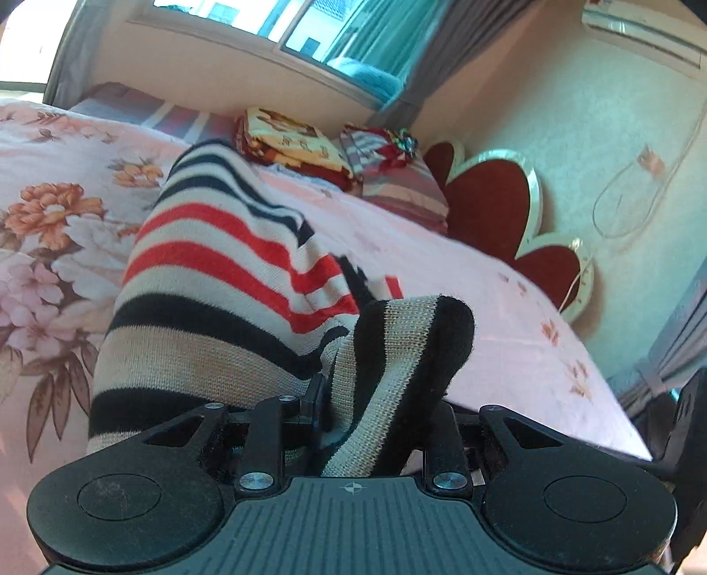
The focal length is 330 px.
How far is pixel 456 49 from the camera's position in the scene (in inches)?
56.74

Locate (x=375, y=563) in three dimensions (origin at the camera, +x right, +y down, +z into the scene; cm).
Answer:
(0.3, 4.0, 4.0)

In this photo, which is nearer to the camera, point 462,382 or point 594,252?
point 462,382

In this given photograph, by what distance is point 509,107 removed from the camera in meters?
1.529

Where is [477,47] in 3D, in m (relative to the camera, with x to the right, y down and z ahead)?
(0.743, -1.574, 1.451)

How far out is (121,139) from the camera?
292 mm

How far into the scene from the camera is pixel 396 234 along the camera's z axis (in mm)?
524

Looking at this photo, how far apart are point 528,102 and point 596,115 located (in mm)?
465

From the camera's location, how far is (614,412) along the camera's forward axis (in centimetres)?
55.4

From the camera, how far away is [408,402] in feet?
0.273

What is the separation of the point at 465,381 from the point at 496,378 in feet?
0.220

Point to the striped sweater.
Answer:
(229, 282)

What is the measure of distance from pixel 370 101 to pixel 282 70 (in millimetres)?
562

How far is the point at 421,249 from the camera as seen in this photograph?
53.7 centimetres

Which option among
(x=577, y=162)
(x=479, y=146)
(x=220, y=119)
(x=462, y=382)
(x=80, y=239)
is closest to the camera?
(x=80, y=239)

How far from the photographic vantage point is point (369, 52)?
2486mm

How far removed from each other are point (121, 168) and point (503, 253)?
1.455 meters

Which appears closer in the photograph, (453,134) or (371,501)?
(371,501)
